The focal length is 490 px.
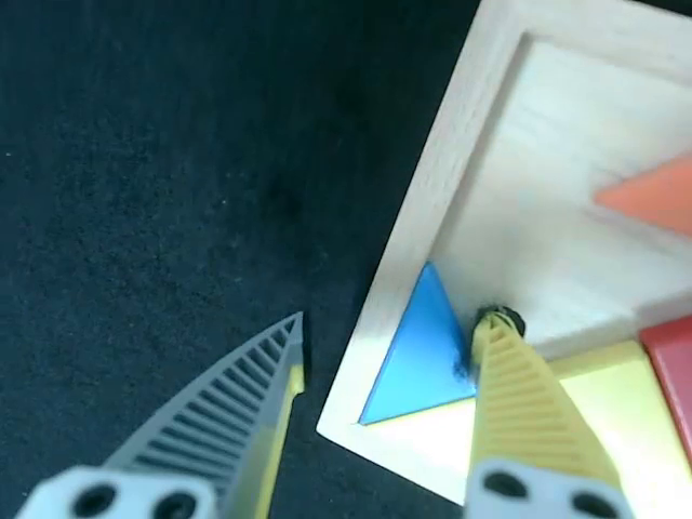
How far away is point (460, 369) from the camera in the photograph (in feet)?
0.395

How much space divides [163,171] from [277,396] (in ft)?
0.226

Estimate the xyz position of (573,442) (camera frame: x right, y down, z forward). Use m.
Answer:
(0.040, 0.032, 0.082)

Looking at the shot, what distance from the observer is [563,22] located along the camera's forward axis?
9.4 centimetres

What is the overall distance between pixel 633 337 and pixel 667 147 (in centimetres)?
4.0

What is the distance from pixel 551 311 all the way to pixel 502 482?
0.158 ft

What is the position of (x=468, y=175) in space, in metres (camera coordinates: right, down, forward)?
(0.029, -0.017, 0.108)

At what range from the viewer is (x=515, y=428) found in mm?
87

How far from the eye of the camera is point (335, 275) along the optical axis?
12.5 centimetres

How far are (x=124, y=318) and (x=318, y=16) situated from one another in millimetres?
101

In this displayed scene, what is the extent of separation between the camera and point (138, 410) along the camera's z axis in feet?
0.515

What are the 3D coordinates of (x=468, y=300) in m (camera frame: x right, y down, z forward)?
(0.032, 0.011, 0.116)

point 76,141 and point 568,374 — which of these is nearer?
point 568,374

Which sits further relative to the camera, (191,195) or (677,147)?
(191,195)

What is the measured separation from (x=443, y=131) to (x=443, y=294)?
38 mm

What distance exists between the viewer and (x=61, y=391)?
0.165 meters

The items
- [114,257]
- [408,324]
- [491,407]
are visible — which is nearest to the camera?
[491,407]

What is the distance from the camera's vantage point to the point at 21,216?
0.149 m

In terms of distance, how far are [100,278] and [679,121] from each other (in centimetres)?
15.0

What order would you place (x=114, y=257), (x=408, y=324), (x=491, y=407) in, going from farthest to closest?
(x=114, y=257) > (x=408, y=324) > (x=491, y=407)

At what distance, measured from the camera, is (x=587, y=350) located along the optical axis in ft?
0.366

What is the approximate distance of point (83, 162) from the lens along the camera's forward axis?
13.8cm

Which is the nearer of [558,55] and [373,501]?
[558,55]
